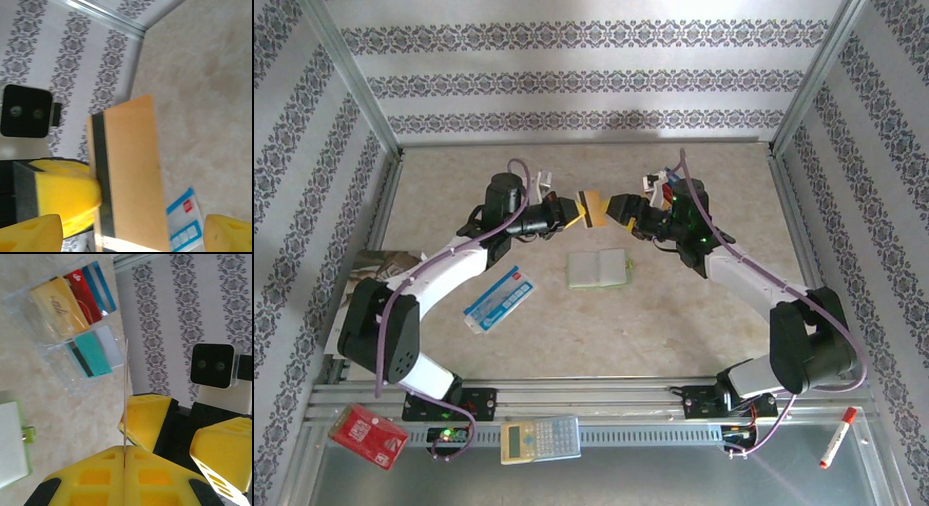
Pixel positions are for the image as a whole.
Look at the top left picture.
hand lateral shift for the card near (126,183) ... left by 0.3 cm
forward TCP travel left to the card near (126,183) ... 3.0 cm
